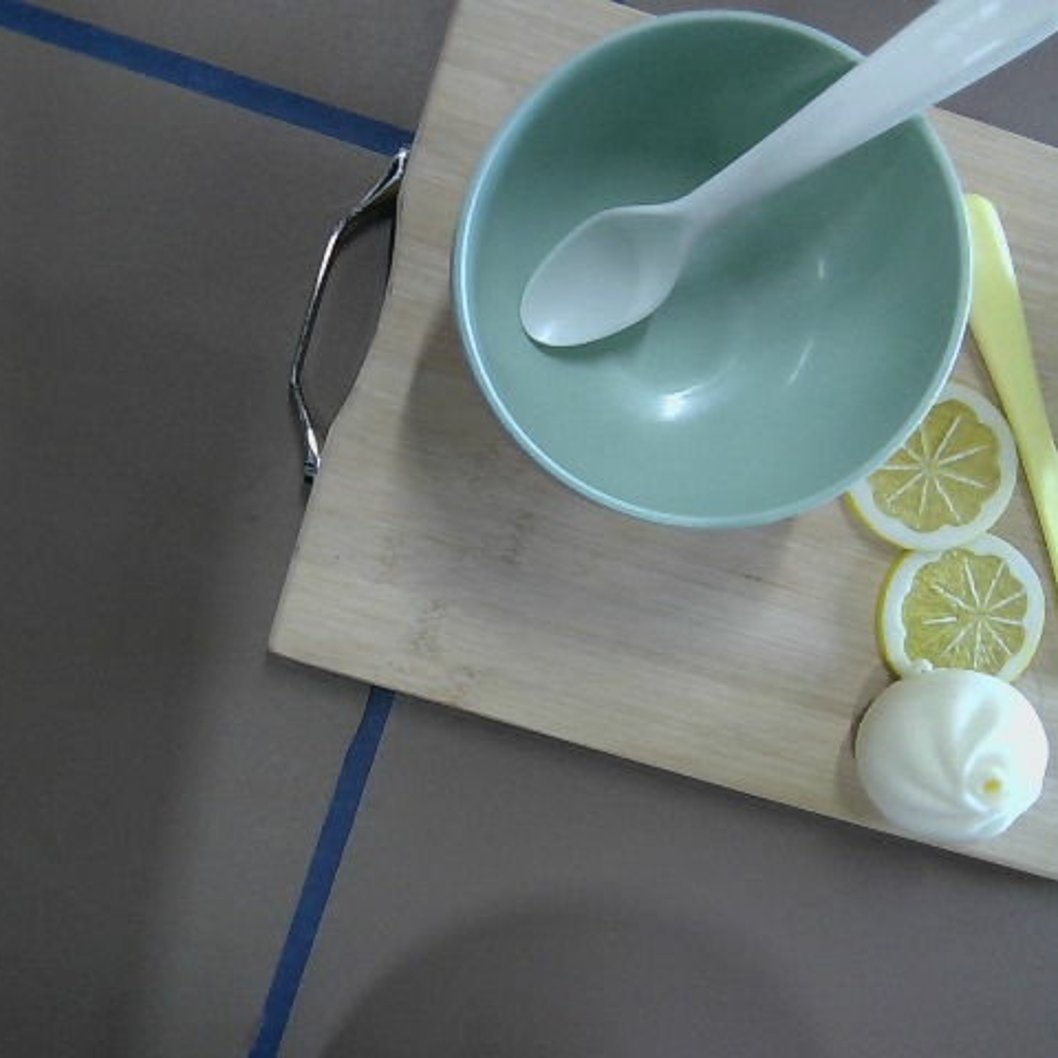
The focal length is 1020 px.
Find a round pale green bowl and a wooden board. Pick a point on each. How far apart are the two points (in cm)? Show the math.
Round pale green bowl: pixel (799, 351), depth ≈ 31.2 cm
Wooden board: pixel (461, 583), depth ≈ 34.8 cm
Offset in the image plane ≈ 12.5 cm
Depth offset = 34.8 − 31.2 = 3.6 cm
Total distance = √(offset in the image plane² + depth offset²) = √(12.5² + 3.6²) = 13.0 cm
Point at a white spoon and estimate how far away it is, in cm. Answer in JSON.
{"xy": [613, 270], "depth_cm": 30.6}
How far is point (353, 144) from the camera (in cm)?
34.3
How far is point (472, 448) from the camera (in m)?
0.343
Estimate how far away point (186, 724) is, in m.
0.357
